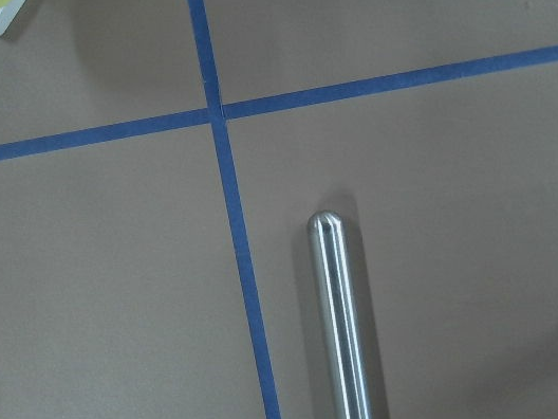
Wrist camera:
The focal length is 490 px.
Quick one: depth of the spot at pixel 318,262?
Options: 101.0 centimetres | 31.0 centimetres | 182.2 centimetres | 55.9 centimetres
31.0 centimetres

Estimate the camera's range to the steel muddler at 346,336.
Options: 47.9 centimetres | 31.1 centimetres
31.1 centimetres

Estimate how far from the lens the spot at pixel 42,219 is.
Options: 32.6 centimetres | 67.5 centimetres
32.6 centimetres

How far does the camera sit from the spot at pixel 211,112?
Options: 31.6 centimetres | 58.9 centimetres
31.6 centimetres

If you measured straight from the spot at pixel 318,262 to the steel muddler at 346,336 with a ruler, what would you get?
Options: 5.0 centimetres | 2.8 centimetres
5.0 centimetres

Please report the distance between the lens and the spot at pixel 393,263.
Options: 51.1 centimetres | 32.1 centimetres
32.1 centimetres

